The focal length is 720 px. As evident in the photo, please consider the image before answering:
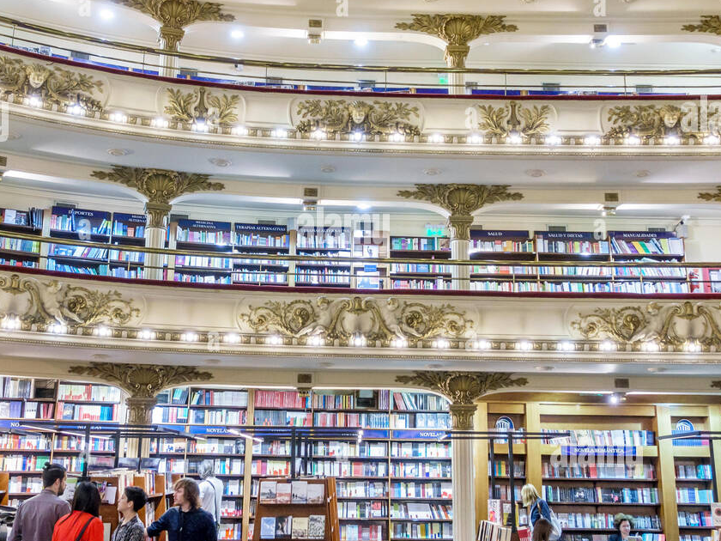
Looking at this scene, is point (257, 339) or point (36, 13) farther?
point (36, 13)

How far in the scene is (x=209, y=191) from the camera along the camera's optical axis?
10.3 meters

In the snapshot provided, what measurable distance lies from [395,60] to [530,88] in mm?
2393

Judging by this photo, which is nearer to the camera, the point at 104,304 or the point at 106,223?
the point at 104,304

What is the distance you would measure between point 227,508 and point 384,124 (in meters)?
5.41

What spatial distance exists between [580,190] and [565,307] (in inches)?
106

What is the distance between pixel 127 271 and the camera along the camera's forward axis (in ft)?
33.6

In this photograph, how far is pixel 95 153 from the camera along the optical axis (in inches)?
374

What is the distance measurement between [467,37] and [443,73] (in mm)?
658

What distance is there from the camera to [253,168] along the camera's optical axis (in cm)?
1007

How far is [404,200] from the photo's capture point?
10440 mm

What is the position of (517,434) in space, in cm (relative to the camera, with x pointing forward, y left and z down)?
(623, -134, 140)

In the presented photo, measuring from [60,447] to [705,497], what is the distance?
854 cm

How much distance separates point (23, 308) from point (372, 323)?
388cm

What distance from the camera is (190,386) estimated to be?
9706 millimetres

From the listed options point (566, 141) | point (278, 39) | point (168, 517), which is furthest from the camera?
point (278, 39)

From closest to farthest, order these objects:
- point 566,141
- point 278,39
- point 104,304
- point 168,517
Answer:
point 168,517, point 104,304, point 566,141, point 278,39

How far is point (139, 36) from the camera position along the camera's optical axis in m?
11.5

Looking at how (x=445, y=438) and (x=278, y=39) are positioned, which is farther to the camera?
(x=278, y=39)

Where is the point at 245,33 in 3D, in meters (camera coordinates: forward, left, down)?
(11.60, 1.85, -3.82)

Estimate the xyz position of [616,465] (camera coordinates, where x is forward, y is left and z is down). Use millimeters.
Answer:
(9836, -3450, 2632)

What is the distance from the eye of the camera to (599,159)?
376 inches

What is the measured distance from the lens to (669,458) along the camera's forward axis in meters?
9.74
